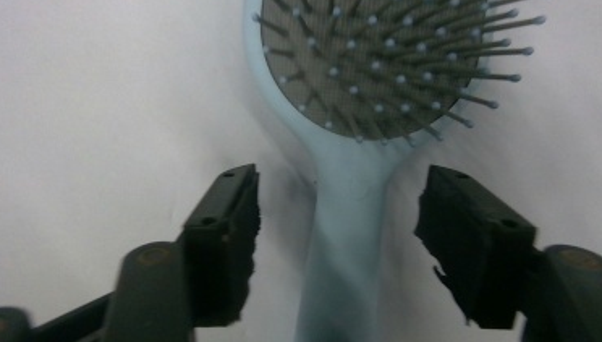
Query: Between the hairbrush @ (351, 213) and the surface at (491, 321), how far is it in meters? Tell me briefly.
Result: Looks like 0.037m.
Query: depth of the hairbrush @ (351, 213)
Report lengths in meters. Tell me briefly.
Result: That's 0.086m.
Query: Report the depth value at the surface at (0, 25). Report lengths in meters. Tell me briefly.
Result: Approximately 0.106m.
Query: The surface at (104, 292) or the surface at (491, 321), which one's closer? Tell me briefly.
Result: The surface at (491, 321) is in front.
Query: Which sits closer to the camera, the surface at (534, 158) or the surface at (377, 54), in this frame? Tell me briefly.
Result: The surface at (377, 54) is closer to the camera.
